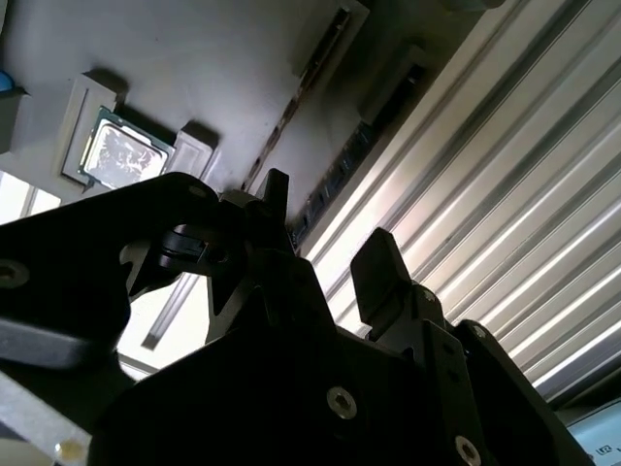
From the lens, the spot at (189,102) is about 18.0 cm away.
Looking at the spot at (391,266) and the spot at (507,55), the camera sits closer to the spot at (391,266).
The extra depth of the spot at (68,159) over the spot at (445,324) is 7.2 cm.
Measured from the camera, the farther of the spot at (183,319) and the spot at (595,78) is the spot at (183,319).
